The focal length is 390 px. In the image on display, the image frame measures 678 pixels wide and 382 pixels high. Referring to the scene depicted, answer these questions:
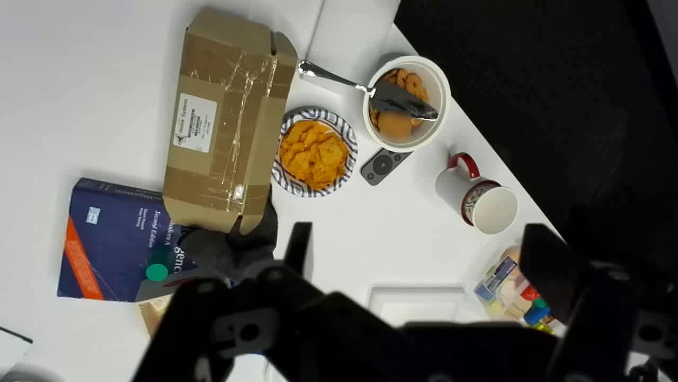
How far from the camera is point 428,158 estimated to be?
729 mm

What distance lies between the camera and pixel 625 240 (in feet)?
6.709

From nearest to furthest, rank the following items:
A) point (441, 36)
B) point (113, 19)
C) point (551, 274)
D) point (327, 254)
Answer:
point (551, 274), point (113, 19), point (327, 254), point (441, 36)

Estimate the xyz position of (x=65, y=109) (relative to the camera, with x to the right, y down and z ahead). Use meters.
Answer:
(-0.394, -0.118, 0.555)

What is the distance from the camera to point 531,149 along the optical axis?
169.0 cm

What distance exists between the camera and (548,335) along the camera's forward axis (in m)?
0.092

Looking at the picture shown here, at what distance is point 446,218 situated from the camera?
79.2 cm

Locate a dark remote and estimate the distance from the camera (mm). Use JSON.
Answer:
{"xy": [382, 165], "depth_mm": 701}

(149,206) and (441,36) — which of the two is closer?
(149,206)

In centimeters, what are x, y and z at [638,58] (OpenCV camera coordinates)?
(125.3, -56.9, 164.8)

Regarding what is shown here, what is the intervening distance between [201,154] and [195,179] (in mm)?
39

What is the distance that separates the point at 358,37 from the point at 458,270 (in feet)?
1.735

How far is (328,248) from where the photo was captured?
0.747m

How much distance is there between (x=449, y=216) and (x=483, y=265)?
16.3 centimetres

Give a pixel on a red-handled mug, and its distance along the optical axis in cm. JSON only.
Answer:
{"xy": [457, 185], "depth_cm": 68.7}

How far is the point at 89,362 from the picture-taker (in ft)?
2.322

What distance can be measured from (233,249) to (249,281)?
551 millimetres

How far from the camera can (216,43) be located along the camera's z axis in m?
0.524

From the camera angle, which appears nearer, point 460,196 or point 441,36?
point 460,196
